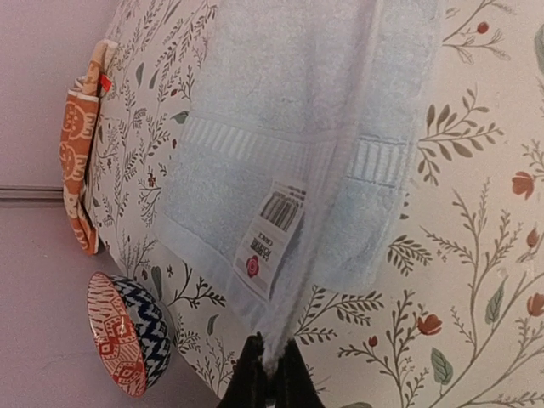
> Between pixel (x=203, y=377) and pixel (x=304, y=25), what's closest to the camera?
In the comparison between pixel (x=203, y=377) and pixel (x=304, y=25), the closer to the camera is pixel (x=304, y=25).
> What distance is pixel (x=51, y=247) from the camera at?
Pixel (x=51, y=247) sits 36.9 centimeters from the camera.
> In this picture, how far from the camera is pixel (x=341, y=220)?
The estimated depth of pixel (x=341, y=220) from the camera is 14.9 centimeters.
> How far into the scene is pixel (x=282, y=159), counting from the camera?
From the viewpoint of this photo, pixel (x=282, y=159) is 17.4 centimeters away.
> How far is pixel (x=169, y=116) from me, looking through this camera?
The z-distance from the camera to pixel (x=169, y=116) is 24.6 centimeters.
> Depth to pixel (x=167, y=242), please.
Pixel (x=167, y=242) has a depth from the camera of 24.5 centimeters.
